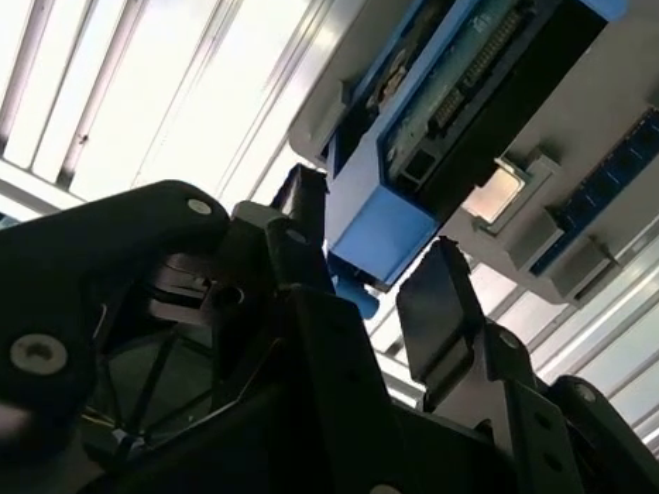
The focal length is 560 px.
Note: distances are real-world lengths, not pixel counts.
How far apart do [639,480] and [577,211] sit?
0.24 metres

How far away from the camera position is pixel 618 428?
107 mm

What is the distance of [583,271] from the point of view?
32.7 cm

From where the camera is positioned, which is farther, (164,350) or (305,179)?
(164,350)

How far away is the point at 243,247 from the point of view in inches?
4.31

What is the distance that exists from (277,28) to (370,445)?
0.26 metres

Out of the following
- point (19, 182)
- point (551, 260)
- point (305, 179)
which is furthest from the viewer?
point (19, 182)

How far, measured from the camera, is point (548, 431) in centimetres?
8.9

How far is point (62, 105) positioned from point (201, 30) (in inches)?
3.59

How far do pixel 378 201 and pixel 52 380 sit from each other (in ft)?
0.37

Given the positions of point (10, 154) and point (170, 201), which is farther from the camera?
point (10, 154)

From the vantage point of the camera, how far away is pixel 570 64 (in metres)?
0.14

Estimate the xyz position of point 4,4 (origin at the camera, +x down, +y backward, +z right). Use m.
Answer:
(-0.124, -0.289, -0.166)

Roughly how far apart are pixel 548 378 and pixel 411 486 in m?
0.38

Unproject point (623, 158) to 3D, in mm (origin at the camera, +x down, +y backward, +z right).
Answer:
(-47, -299, 158)

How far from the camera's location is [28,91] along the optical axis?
1.020ft

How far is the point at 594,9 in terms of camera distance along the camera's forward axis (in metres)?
0.13

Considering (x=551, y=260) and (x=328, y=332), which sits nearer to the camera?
(x=328, y=332)

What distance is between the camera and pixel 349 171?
7.68 inches

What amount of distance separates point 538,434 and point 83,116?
1.003 ft

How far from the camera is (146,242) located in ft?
0.30

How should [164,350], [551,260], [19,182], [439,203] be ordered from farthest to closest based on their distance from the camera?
[164,350]
[19,182]
[551,260]
[439,203]

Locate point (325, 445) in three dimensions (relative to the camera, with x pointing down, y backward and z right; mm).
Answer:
(24, -67, 0)
